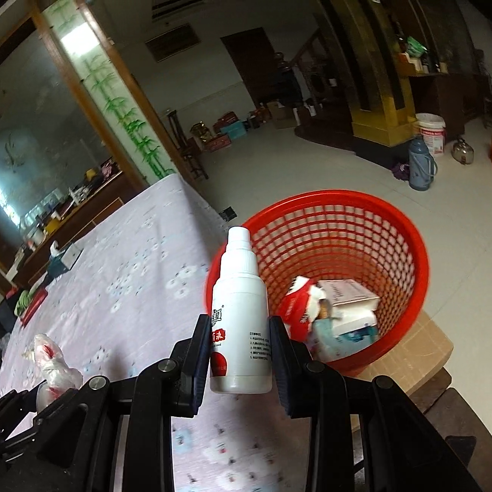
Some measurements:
Question: Find the true width of the white bottle. Roughly is fine.
Answer: 1 in

Question: Nearer to camera: the white bottle, or the red basket?
Answer: the white bottle

